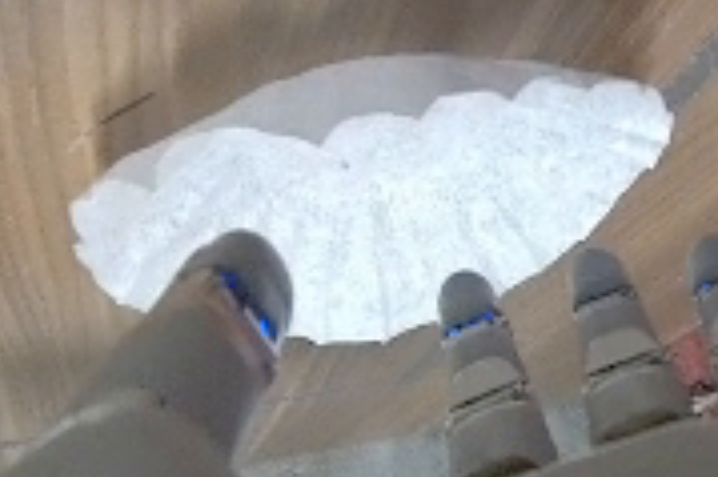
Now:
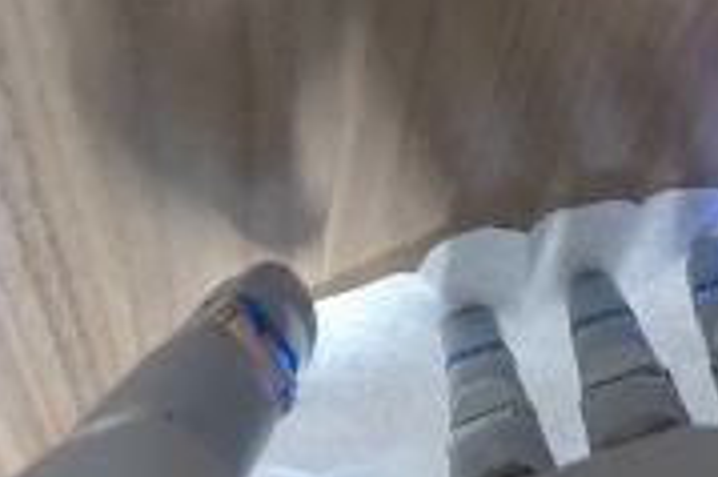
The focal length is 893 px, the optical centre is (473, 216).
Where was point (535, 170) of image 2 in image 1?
out of view
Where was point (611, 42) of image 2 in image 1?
out of view
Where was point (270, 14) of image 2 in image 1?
out of view
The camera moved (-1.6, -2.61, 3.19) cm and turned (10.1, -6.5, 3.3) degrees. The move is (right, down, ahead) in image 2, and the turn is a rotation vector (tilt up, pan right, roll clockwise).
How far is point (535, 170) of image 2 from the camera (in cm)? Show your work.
Same point in image 1: out of view, so can't triangulate
Depth ≈ 17.0 cm
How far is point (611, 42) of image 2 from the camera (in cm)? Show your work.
Same point in image 1: out of view, so can't triangulate
Depth ≈ 14.7 cm
